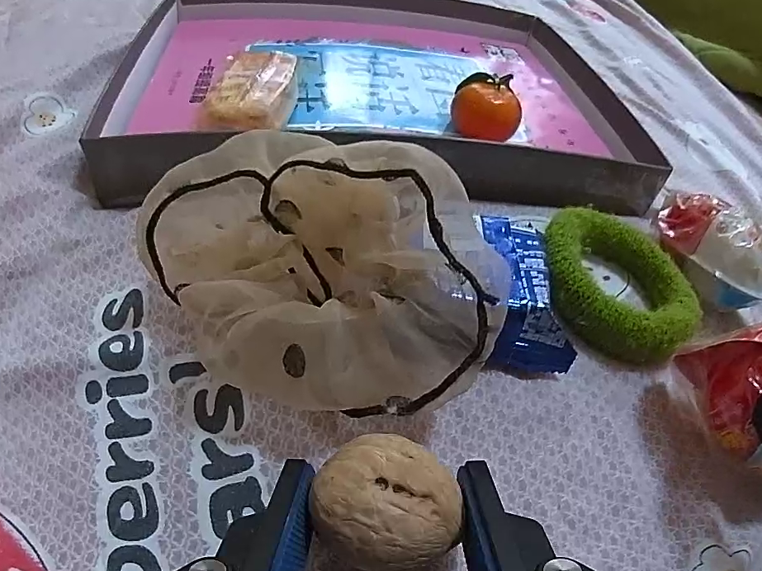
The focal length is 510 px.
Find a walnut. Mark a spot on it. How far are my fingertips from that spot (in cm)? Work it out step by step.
Where the fingertips would meet: pixel (390, 476), depth ≈ 13.1 cm
Walnut: pixel (385, 504), depth ≈ 9.9 cm
Ahead = object depth - fingertip depth = 9.9 - 13.1 = -3.2 cm
Right of the fingertips ≈ -0.1 cm
Down from the fingertips ≈ -0.3 cm
Distance = √(ahead² + right² + down²) = √((-3.2)² + (-0.1)² + (-0.3)²) = 3.2 cm
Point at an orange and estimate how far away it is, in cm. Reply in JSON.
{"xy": [485, 110], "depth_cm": 24.9}
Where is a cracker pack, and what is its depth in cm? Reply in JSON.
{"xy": [248, 89], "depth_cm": 21.6}
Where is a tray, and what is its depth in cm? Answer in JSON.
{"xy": [371, 150], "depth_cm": 13.9}
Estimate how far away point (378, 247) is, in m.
0.138
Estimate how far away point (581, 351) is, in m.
0.181
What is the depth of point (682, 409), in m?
0.173
